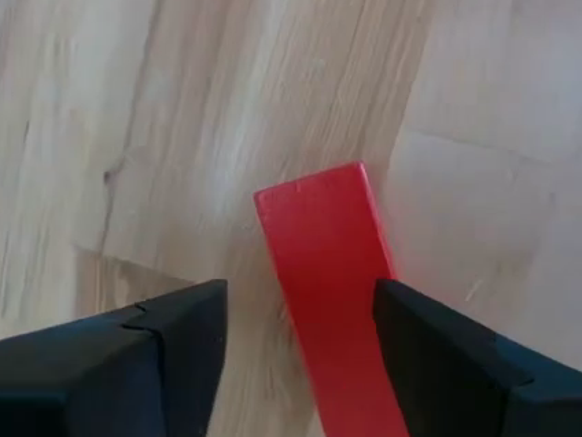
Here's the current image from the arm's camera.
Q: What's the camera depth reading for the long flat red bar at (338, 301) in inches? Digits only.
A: 4.4
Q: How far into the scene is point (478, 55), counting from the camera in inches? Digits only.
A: 4.8
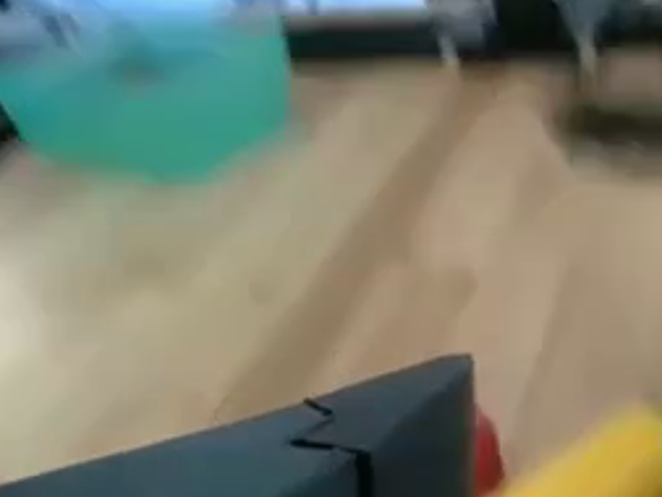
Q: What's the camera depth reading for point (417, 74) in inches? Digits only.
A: 26.4
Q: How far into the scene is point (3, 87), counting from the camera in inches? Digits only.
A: 24.9
